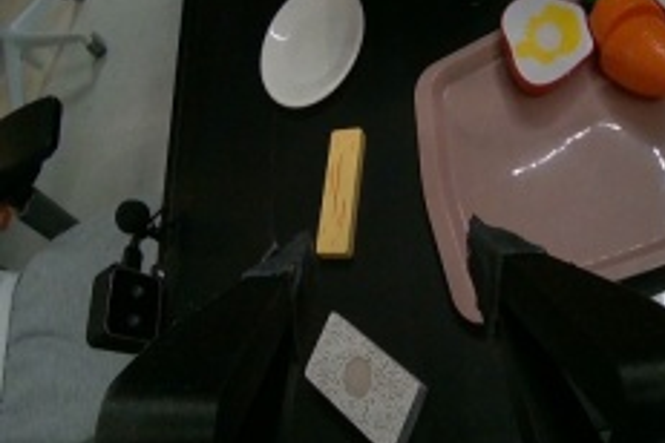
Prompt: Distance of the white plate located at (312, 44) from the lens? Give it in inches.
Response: 16.4

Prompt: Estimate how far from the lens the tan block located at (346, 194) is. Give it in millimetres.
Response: 343

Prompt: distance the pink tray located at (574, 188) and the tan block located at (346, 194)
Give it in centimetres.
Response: 15.8

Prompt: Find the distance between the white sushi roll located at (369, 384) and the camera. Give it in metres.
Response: 0.281

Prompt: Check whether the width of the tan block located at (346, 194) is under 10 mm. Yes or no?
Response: no

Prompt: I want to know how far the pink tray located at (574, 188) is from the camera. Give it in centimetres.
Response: 28.8

